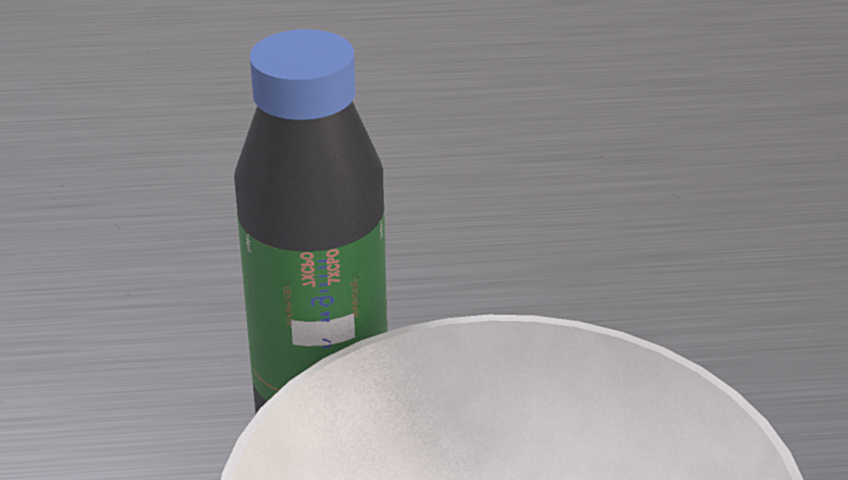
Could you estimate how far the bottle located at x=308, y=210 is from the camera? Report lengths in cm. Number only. 45.7
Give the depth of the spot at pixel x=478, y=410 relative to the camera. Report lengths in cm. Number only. 49.5
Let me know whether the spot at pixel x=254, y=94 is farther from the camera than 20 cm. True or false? True
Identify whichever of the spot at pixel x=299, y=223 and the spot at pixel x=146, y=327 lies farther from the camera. spot at pixel x=146, y=327
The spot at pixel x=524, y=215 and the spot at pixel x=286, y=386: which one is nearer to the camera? spot at pixel x=286, y=386
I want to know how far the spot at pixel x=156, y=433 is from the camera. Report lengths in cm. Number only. 51.8
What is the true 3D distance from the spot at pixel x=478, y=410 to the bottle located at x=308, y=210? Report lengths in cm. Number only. 8.9
